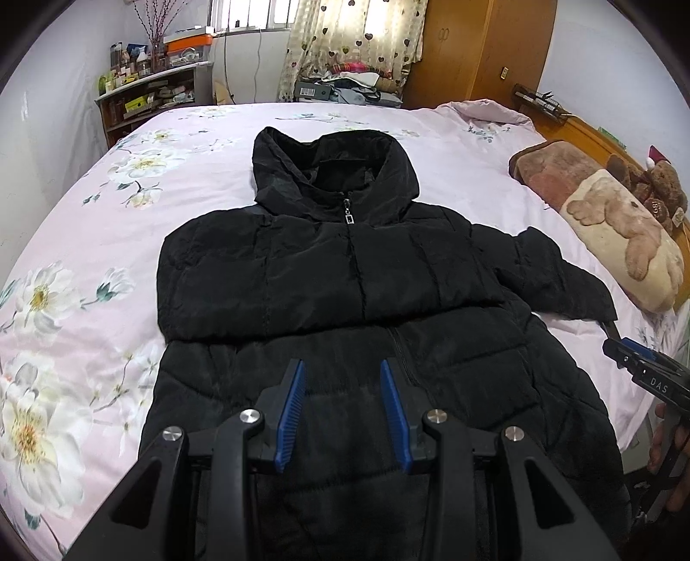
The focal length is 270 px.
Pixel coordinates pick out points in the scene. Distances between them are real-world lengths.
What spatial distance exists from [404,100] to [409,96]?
7.0 cm

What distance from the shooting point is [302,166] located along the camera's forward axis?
449mm

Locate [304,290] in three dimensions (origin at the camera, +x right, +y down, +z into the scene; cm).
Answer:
(-3.2, -0.5, 24.0)

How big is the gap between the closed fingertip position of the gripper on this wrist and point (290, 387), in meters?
0.038

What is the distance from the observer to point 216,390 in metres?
0.183

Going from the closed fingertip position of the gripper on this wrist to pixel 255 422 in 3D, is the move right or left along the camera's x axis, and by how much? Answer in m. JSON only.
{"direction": "left", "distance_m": 0.026}

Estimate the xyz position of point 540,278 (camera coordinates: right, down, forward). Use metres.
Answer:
(0.308, -0.026, 0.317)

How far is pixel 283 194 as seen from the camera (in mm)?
344

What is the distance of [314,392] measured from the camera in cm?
19.8

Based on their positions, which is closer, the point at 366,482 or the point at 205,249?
the point at 366,482

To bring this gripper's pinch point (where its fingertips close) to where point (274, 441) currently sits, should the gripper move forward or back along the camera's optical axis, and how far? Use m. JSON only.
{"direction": "back", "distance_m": 0.061}

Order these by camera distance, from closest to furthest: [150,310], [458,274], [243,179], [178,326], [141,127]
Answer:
[178,326]
[150,310]
[458,274]
[243,179]
[141,127]

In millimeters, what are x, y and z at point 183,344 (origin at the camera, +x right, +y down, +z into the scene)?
(-140, 43, 205)

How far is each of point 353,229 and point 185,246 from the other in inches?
7.74

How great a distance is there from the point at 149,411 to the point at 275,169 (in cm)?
36.4

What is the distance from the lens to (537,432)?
0.602ft

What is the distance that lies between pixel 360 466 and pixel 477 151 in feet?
3.399

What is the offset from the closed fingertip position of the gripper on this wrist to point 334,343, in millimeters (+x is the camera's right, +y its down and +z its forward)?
(-4, 7, 99)

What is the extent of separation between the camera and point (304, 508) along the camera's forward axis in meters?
0.140

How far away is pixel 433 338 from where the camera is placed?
25.0 centimetres

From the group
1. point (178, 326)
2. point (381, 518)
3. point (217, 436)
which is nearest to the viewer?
point (217, 436)

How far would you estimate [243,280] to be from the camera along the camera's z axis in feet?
0.775

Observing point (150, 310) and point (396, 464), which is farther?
point (150, 310)

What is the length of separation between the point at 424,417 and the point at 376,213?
33.4 centimetres

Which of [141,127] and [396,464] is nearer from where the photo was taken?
[396,464]

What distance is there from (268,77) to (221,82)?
0.332 metres

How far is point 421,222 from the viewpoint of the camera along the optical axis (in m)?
0.369
